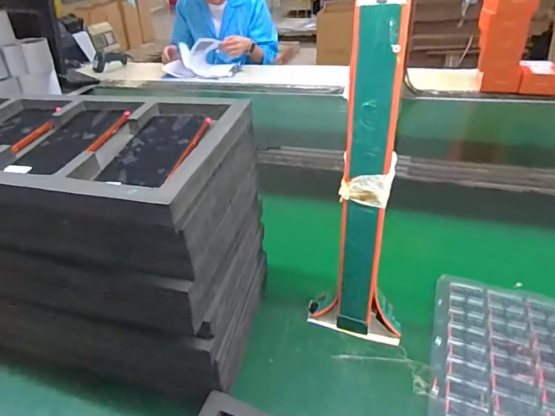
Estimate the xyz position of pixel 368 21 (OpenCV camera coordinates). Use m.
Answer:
(0.080, -0.169, 0.385)

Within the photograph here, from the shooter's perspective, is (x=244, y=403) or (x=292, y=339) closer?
(x=244, y=403)

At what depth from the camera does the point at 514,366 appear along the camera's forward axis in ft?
1.852

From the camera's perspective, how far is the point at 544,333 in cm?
60.4

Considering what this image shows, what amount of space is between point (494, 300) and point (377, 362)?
200 mm

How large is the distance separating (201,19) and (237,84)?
0.638 metres

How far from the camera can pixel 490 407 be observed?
520mm

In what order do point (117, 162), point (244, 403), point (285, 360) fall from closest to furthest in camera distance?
point (117, 162), point (244, 403), point (285, 360)

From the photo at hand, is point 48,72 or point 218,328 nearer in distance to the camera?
point 218,328

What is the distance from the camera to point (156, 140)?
0.439m

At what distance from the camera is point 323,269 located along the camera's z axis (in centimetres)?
72.7

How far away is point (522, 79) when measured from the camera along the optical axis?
4.434ft

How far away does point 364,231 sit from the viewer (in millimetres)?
513

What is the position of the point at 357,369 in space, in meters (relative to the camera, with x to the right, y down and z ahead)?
(0.098, 0.207, 0.574)

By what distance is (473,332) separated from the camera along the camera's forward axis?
60.9 cm

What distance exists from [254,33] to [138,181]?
73.51 inches

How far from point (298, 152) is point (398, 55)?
708 millimetres

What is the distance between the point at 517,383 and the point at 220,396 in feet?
1.135

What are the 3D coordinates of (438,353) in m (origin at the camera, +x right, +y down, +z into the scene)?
(0.198, 0.182, 0.576)

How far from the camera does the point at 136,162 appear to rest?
0.403 m

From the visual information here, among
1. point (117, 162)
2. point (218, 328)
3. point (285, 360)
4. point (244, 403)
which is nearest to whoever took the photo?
point (117, 162)

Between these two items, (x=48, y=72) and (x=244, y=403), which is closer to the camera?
(x=244, y=403)

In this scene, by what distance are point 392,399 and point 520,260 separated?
101.6 centimetres
